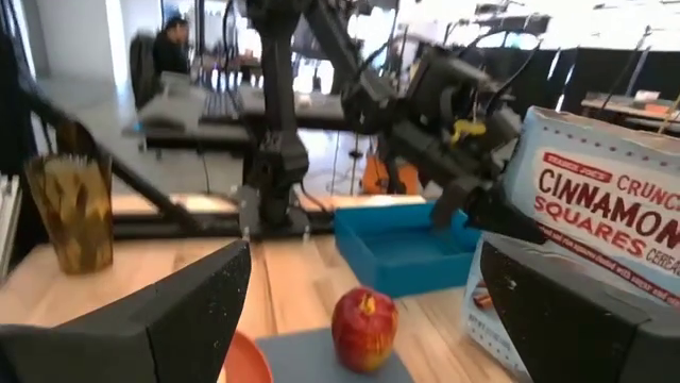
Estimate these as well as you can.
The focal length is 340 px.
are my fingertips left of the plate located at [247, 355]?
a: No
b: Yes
a: No
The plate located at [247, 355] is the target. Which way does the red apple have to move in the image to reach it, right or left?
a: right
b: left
b: left
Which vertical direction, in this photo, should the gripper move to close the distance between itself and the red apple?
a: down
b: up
a: down
